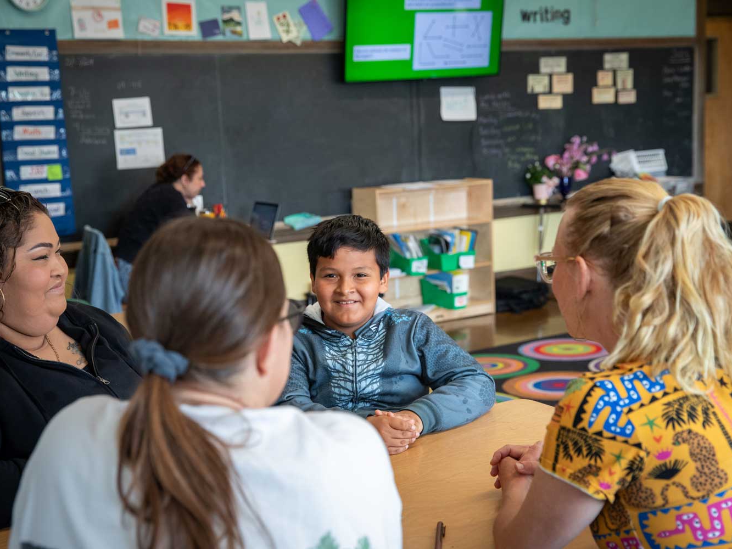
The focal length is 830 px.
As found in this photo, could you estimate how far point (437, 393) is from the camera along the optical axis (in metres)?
1.82

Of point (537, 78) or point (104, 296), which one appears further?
point (537, 78)

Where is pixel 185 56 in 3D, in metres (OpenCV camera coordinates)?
(-1.12, -1.36, 5.15)

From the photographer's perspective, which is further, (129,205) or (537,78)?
(537,78)

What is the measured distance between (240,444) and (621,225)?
0.64 m

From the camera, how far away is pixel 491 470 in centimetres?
154

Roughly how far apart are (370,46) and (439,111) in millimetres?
769

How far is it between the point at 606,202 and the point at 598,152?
590 cm

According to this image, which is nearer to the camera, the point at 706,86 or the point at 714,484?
the point at 714,484

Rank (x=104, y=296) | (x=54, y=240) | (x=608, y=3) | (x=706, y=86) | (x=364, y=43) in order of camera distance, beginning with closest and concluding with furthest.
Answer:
(x=54, y=240)
(x=104, y=296)
(x=364, y=43)
(x=608, y=3)
(x=706, y=86)

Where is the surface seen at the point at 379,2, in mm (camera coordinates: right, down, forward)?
(93, -1849, 5626)

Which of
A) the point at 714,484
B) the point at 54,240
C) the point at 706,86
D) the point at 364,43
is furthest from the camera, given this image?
the point at 706,86

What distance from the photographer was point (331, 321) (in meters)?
2.01

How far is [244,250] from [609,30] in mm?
6554

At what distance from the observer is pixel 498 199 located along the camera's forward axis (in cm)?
650

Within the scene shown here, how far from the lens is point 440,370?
6.52 feet

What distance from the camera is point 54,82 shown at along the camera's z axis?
15.5 ft

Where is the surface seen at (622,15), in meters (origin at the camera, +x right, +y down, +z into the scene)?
(2.11, -2.14, 6.84)

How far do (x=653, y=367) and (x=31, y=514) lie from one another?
2.63ft

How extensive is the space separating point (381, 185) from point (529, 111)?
1.41m

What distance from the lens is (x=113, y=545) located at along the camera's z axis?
0.89 m

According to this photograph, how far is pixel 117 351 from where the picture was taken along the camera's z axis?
1894 millimetres

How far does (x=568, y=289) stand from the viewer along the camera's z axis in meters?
1.30
